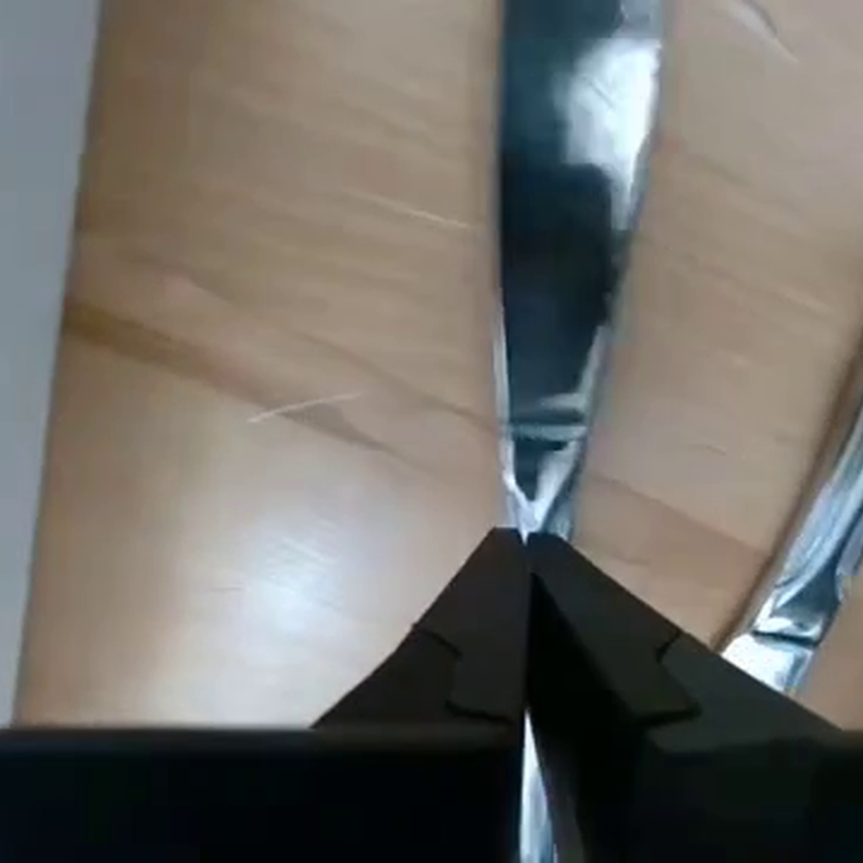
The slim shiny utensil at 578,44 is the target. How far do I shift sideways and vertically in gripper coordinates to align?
right by 0.5 cm and up by 6.6 cm
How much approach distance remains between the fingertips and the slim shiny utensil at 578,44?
0.7 cm
